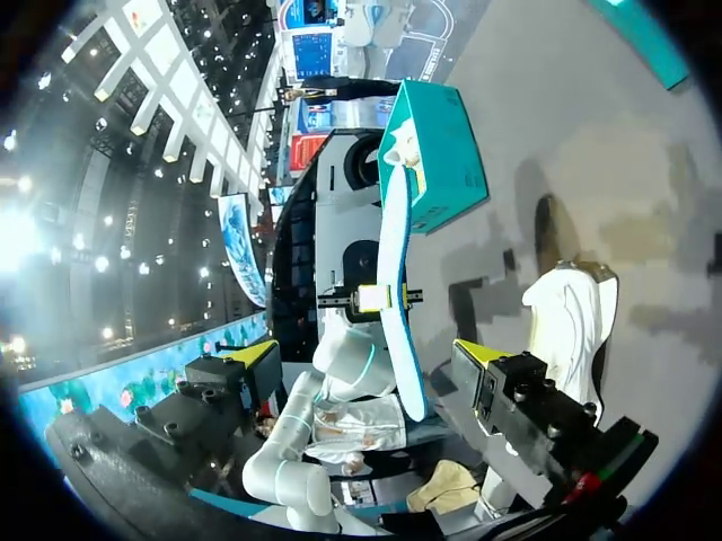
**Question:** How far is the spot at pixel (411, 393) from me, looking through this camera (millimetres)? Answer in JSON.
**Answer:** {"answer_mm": 192}

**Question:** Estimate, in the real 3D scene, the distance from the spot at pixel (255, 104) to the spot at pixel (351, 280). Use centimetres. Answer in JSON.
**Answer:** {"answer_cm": 809.5}

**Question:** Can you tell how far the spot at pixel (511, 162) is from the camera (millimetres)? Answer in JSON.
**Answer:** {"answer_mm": 337}

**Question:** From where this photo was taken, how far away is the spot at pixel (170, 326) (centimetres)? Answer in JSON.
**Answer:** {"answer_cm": 405.9}

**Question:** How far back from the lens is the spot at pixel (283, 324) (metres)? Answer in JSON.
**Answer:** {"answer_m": 2.645}

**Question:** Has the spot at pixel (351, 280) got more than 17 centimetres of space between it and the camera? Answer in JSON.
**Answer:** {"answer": true}

